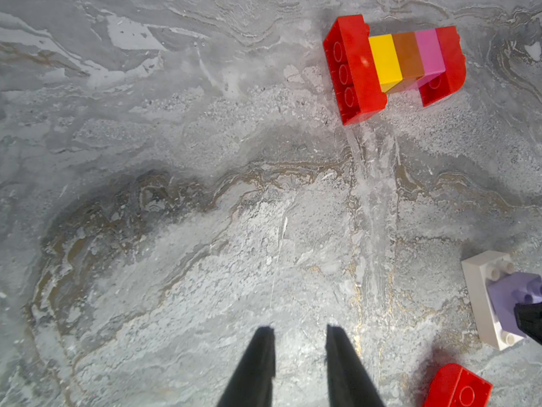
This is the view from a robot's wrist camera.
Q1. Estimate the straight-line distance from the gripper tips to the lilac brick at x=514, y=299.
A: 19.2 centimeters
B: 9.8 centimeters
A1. A

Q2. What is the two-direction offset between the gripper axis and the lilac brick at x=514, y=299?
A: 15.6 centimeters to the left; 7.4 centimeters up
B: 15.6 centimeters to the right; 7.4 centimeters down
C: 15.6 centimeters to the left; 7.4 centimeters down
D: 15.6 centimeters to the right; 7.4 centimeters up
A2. B

